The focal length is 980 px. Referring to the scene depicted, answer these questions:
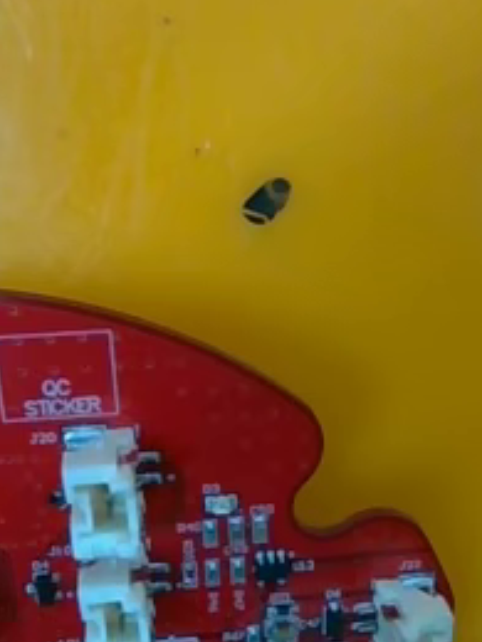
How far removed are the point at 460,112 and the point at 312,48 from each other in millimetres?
15

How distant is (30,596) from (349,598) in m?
0.029

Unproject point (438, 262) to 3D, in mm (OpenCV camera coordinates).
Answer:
(19, -5, 96)

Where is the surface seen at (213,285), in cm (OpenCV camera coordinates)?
(-0.3, -0.3, 9.4)

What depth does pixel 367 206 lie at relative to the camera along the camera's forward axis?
0.095 metres

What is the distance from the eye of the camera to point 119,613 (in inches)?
3.23

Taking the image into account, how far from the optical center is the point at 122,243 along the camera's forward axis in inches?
3.65

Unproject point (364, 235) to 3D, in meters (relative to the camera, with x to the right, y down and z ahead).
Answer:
(0.012, -0.008, 0.095)

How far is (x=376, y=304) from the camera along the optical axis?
96 mm

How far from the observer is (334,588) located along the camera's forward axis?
0.289 feet

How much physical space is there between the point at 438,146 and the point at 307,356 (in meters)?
0.023

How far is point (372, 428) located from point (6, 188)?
0.041 metres

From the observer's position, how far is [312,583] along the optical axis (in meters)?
0.088

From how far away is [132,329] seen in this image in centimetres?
7.9

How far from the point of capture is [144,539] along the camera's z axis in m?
0.082

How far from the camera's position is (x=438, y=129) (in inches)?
3.72

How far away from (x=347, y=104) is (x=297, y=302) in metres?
0.019

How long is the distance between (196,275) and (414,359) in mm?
23
